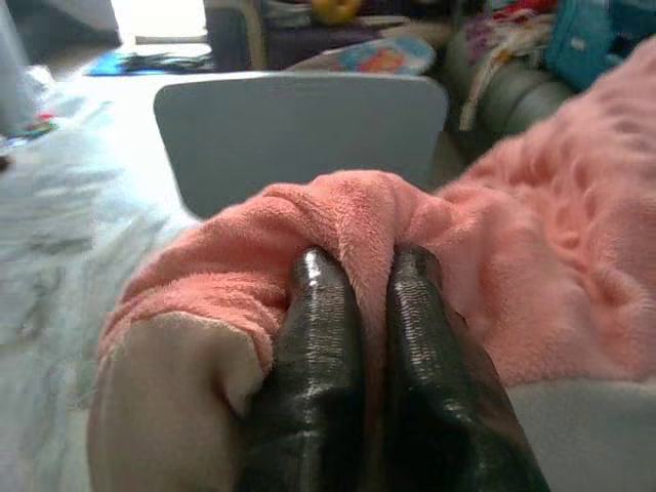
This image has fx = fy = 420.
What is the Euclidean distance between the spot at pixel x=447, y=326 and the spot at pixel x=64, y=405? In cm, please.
roughly 104.7 cm

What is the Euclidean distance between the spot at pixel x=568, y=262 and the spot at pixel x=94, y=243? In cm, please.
roughly 133.6 cm

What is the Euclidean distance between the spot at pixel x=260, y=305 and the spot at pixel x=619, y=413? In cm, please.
roughly 7.7 cm

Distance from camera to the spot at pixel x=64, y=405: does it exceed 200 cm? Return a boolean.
false

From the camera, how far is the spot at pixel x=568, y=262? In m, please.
roughly 0.120 m

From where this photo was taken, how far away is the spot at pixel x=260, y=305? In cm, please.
roughly 8.4 cm

